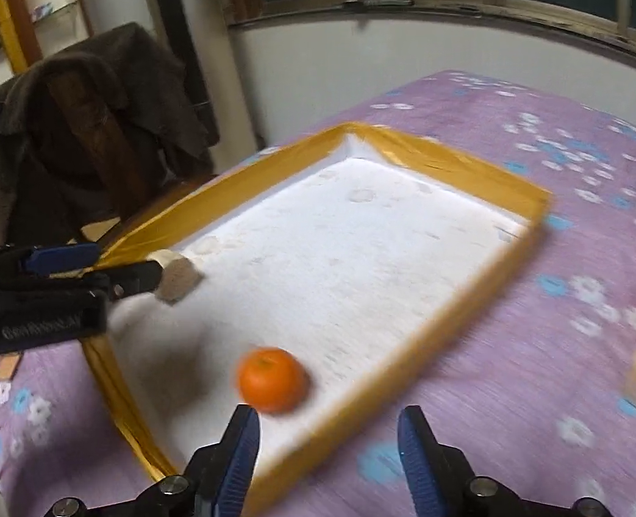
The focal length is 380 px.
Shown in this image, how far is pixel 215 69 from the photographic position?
1659 millimetres

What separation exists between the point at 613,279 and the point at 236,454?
281 mm

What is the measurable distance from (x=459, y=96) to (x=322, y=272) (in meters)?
0.42

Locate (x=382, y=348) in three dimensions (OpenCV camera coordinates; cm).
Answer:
(3.7, 5.1, 20.8)

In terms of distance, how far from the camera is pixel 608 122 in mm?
449

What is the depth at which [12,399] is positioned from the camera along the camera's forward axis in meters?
0.21

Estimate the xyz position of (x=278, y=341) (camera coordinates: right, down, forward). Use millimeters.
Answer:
(-24, 50, 223)

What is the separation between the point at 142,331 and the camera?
24.7cm

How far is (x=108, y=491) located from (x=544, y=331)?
0.905 feet

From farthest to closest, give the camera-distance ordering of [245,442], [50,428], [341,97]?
[341,97], [50,428], [245,442]

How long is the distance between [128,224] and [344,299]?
2.805ft

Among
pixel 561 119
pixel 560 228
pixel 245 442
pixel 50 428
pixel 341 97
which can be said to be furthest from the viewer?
pixel 341 97

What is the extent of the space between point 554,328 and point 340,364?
0.450 feet

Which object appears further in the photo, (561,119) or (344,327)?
(561,119)

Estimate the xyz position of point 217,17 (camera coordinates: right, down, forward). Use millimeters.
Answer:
(-491, -1230, 1552)

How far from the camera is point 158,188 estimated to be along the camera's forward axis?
1.02 m

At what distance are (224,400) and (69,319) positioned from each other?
0.11 m

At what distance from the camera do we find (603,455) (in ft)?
0.43

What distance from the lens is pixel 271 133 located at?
6.963 feet

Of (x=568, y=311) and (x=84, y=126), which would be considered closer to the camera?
(x=568, y=311)

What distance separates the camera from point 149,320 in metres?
0.25

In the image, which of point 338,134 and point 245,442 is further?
point 338,134

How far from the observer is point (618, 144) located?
395mm
